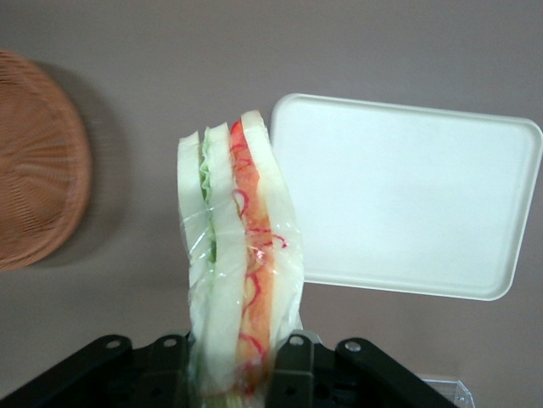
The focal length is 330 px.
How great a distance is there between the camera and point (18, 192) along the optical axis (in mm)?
467

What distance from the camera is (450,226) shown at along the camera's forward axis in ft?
1.573

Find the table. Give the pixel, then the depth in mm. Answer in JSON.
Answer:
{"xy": [365, 344], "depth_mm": 105}

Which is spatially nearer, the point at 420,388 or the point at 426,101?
the point at 420,388

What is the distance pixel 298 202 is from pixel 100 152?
292mm

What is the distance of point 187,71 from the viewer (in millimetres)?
452

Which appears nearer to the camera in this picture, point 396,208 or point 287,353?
point 287,353

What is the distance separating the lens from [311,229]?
481 millimetres

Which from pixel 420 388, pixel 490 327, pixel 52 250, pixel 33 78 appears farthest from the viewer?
pixel 490 327

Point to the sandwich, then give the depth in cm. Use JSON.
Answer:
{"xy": [239, 263], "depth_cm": 13.1}

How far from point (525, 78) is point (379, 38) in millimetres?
207

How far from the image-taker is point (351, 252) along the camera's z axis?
19.16 inches

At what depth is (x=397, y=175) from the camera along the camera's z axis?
1.539 feet

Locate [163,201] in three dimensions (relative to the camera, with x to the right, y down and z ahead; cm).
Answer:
(-16.1, -1.1, 48.0)

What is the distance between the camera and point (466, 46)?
442mm

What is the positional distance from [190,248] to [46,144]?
0.433 metres

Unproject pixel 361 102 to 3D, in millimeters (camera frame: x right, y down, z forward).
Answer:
(122, -146, 454)

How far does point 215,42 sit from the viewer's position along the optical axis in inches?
17.57

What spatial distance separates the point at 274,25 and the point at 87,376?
459 mm
